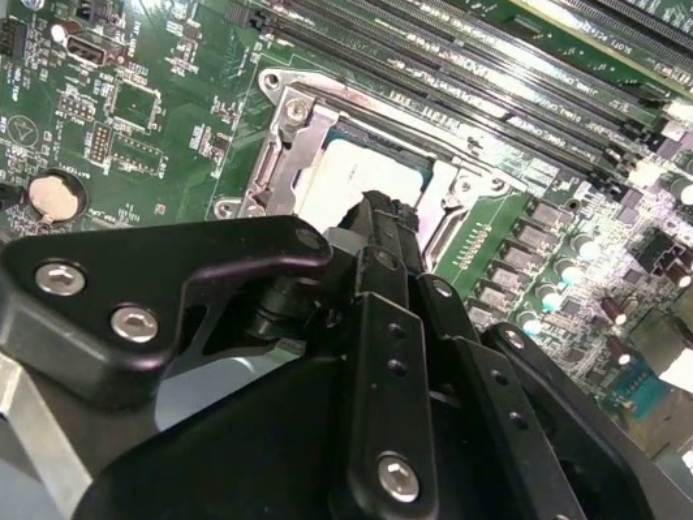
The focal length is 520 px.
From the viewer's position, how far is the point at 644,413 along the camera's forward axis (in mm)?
236

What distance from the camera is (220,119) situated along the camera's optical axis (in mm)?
195

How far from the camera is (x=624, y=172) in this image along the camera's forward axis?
0.183m

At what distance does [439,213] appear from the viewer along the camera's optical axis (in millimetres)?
202

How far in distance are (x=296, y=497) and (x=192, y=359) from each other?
0.041 metres

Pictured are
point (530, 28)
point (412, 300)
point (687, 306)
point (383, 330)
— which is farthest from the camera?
point (687, 306)

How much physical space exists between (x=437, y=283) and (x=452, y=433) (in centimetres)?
4.7

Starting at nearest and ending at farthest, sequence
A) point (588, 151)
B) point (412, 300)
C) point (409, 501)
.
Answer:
1. point (409, 501)
2. point (412, 300)
3. point (588, 151)

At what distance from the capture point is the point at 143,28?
18.1 cm

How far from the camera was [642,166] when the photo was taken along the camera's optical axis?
17.8cm

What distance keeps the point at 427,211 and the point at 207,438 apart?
151mm

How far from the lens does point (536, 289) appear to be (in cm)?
22.1

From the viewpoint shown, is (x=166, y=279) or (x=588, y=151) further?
(x=588, y=151)

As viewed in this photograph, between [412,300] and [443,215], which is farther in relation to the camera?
[443,215]

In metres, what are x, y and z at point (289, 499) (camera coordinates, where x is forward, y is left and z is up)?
(0.062, 0.007, -0.029)

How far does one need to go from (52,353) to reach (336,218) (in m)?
0.144

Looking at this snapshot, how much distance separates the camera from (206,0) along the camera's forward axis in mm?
176

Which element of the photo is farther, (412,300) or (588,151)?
(588,151)

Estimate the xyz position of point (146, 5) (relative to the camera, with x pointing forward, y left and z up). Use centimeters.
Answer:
(17.8, 7.0, 8.9)

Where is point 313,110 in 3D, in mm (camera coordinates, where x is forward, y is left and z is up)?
(186, 12, 54)

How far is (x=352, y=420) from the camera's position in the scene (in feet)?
0.226

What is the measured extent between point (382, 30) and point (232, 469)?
6.13 inches

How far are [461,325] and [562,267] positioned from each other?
0.117 metres
